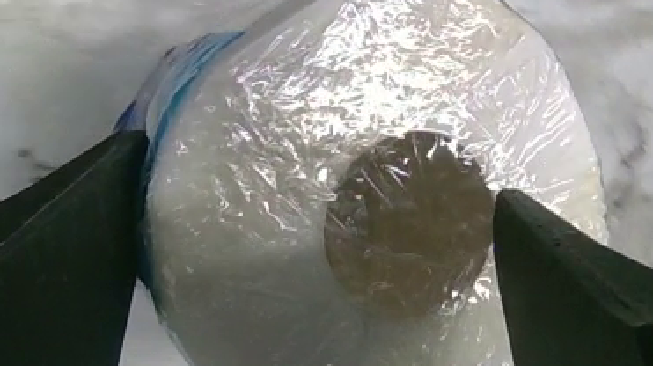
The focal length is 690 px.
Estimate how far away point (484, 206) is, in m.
0.15
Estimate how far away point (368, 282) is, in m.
0.14
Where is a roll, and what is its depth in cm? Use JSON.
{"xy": [338, 141], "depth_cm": 13.6}
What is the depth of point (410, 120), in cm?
14.1
